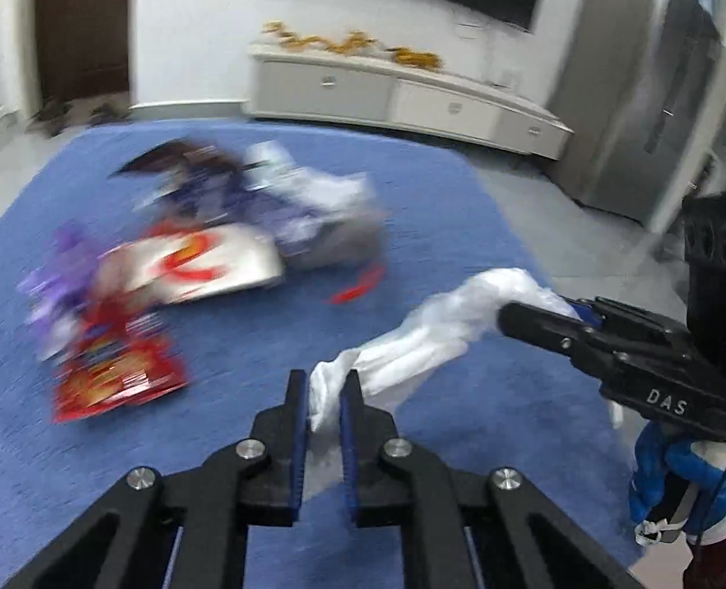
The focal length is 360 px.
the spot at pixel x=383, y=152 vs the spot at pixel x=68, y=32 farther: spot at pixel x=68, y=32
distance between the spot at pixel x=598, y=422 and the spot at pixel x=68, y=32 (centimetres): 285.0
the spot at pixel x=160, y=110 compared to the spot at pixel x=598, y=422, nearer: spot at pixel x=598, y=422
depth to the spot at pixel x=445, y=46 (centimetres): 149.1
